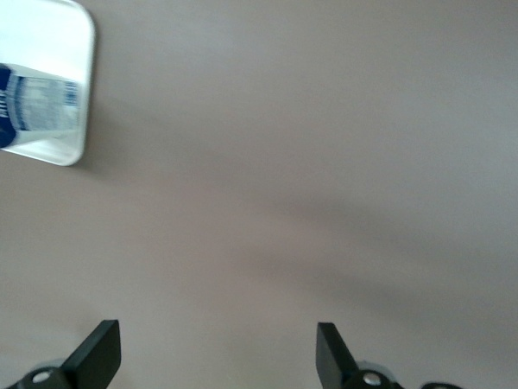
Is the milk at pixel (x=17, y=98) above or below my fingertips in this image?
above
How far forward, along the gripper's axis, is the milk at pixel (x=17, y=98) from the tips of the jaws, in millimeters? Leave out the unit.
219
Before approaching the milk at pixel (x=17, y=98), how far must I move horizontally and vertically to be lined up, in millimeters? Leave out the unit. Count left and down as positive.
+234, -156
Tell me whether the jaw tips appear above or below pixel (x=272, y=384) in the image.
above
